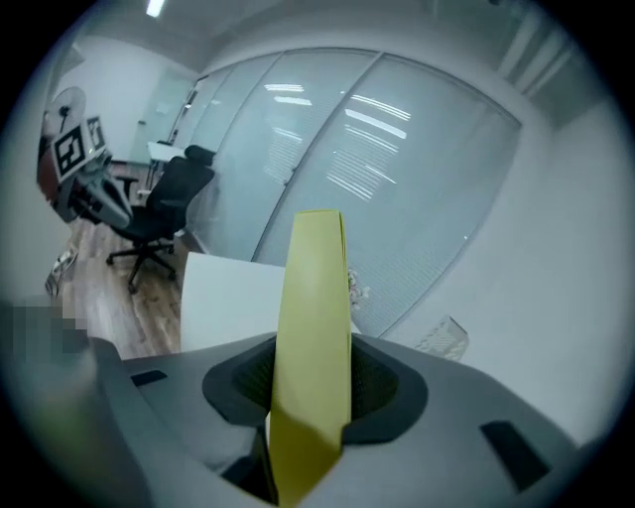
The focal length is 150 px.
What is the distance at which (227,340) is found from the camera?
0.280 m

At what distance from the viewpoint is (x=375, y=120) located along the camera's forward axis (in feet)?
2.316

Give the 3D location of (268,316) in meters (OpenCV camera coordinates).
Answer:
(-0.141, 0.181, 0.408)

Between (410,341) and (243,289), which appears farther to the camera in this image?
(410,341)

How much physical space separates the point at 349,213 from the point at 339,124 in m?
0.616

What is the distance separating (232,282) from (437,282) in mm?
955

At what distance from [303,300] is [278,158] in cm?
117.6

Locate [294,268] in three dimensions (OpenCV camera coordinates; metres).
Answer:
(-0.015, 0.009, 0.097)

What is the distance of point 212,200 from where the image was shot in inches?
52.58

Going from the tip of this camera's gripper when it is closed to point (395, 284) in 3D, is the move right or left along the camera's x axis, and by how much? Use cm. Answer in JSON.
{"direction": "right", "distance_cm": 45.4}

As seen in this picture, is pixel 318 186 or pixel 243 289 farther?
pixel 318 186

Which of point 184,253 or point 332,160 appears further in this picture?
point 184,253

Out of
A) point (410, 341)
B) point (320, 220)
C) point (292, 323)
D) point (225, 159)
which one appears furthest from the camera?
point (225, 159)

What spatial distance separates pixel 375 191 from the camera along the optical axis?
77.6 cm

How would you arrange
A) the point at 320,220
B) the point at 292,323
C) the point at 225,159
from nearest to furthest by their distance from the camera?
1. the point at 292,323
2. the point at 320,220
3. the point at 225,159

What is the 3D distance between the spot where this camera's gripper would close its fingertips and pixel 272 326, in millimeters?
334

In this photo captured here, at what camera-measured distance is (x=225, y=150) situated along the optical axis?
119.7 cm

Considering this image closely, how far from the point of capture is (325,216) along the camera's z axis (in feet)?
0.365

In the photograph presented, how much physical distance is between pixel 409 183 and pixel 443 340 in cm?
76.7

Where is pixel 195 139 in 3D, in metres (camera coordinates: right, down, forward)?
(-1.686, -1.608, 1.435)

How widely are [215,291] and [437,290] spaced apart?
38.99 inches

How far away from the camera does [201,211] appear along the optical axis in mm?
1444

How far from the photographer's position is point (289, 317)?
82 mm

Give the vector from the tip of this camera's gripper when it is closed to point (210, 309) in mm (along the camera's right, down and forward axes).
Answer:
(-260, 86, 213)

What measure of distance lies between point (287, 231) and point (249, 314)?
0.720 meters

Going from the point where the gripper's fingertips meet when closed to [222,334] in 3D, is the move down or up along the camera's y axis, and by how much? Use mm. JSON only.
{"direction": "down", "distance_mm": 131}

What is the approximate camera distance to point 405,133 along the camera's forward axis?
0.656 meters
